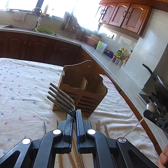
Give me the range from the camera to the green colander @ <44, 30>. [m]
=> 1.241 m
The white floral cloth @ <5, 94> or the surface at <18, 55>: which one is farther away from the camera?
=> the surface at <18, 55>
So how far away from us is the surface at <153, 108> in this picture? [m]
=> 0.208 m
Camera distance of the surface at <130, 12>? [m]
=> 0.903 m
